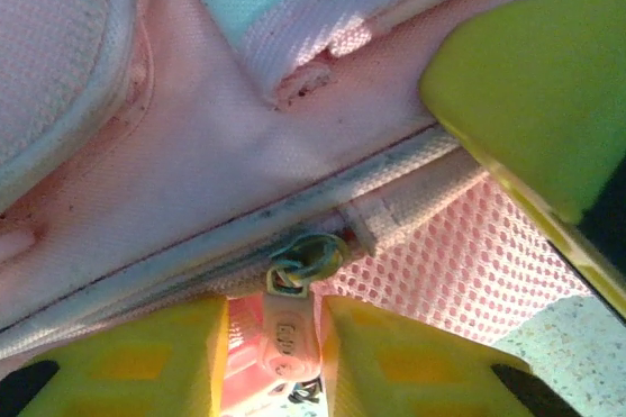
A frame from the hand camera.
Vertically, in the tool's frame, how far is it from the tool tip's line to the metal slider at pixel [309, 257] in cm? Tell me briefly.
2.0cm up relative to the gripper axis.

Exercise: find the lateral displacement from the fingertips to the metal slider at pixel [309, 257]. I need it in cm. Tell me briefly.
Something like 0.7cm right.

